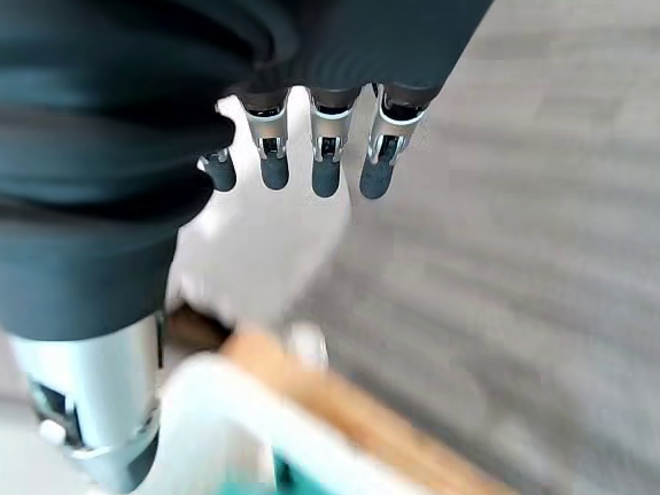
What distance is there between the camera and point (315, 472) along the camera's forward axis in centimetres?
23.8

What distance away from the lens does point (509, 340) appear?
0.65m

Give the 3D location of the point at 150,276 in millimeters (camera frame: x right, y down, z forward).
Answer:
(-31, 5, 61)

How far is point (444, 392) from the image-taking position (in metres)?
0.65

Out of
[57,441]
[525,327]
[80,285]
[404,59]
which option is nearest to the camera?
[80,285]

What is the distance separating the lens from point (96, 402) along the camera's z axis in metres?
0.07

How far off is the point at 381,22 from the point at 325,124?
0.08 meters

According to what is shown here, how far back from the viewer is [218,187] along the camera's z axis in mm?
168

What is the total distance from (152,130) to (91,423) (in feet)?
0.19

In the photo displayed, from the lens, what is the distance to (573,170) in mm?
745

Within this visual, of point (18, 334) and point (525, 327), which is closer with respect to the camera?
point (18, 334)

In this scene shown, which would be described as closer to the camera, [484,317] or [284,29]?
[284,29]

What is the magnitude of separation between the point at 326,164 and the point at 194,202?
124 millimetres

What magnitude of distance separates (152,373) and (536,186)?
32.59 inches

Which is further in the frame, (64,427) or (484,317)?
(484,317)

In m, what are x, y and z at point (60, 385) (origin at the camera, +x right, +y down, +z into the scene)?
(-0.050, 0.025, 0.062)

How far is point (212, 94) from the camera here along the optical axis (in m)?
0.06

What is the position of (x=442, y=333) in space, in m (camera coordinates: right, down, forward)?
(0.211, 0.163, 0.695)

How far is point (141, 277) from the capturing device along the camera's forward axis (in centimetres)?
5.8

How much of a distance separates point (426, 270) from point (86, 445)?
2.416 ft

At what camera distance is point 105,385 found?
0.07 m

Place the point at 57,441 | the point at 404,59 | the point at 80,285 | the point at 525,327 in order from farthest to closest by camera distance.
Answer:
the point at 525,327 > the point at 404,59 > the point at 57,441 > the point at 80,285
